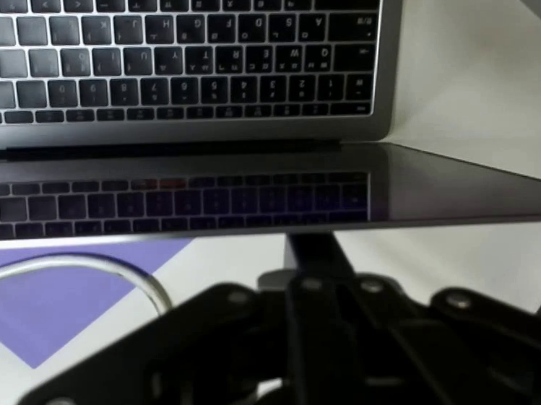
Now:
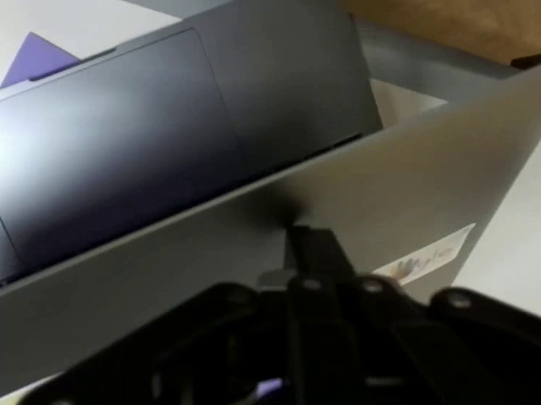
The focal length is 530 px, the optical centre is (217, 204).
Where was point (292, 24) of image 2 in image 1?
out of view
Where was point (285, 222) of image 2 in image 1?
moved
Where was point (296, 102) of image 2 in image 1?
out of view
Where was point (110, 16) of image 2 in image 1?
out of view
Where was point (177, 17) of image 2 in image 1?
out of view
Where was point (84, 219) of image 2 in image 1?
out of view
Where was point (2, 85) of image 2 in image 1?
out of view
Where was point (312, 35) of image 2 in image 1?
out of view
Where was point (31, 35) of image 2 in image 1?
out of view
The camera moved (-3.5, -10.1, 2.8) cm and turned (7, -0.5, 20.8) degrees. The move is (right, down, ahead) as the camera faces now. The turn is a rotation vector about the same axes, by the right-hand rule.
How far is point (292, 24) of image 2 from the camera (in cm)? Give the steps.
Match in image 1: out of view, so can't triangulate
Depth by eye ≈ 30.0 cm
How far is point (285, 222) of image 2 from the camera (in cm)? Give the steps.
Match in image 1: it moved, so can't triangulate
Depth by eye ≈ 16.8 cm
